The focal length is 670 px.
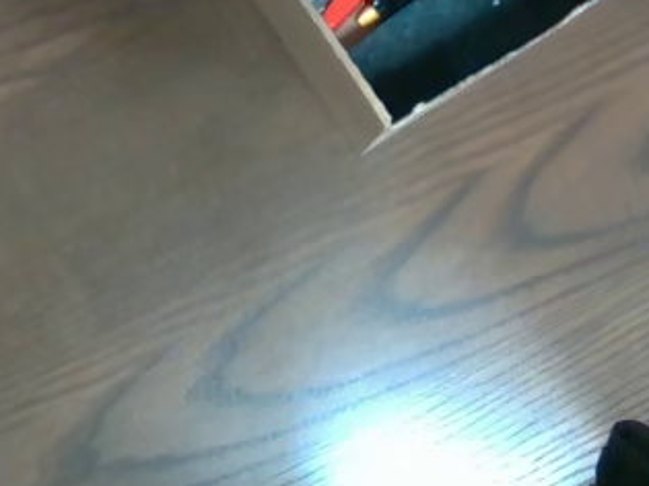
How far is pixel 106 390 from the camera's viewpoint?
39.9 centimetres

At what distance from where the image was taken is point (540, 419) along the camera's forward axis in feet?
1.374

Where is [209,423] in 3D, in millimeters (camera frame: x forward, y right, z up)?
(403, -70, -108)

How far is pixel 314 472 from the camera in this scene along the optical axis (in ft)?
1.337

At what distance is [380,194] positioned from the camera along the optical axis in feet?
1.356

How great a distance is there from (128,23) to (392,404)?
0.284m

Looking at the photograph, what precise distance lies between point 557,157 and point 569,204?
0.099 ft

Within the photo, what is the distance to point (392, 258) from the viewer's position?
1.355 ft

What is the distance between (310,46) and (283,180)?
0.095m

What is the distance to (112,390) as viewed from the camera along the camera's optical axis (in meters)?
0.399

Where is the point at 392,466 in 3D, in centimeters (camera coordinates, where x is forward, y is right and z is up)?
(41.1, 4.0, -13.4)

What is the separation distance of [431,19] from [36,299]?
0.941ft

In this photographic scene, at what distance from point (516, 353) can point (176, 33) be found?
28.6 cm

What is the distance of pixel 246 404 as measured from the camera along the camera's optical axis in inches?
15.95

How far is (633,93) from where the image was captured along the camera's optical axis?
42.7 cm

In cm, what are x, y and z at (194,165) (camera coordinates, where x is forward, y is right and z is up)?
(40.5, -8.0, 4.7)

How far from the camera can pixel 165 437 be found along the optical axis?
401 millimetres

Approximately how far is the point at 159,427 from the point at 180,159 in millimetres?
162
